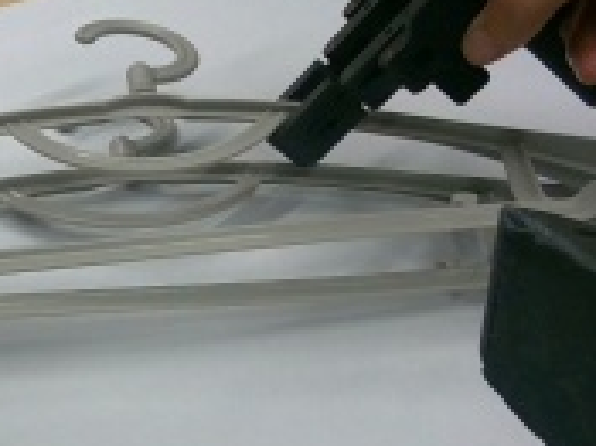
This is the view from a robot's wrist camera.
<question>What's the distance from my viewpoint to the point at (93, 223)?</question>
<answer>about 0.30 meters</answer>
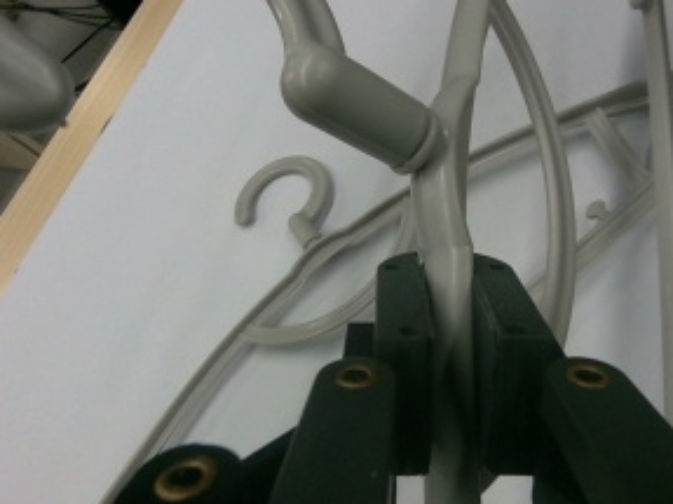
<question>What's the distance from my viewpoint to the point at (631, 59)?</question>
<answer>about 0.27 meters</answer>
